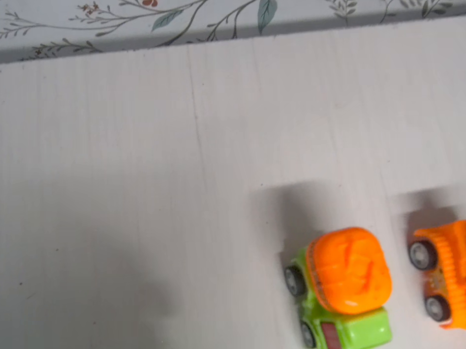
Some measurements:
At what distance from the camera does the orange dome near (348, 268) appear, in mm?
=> 120 mm from the camera.
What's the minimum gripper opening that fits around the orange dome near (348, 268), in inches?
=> Maybe 1.0 in.
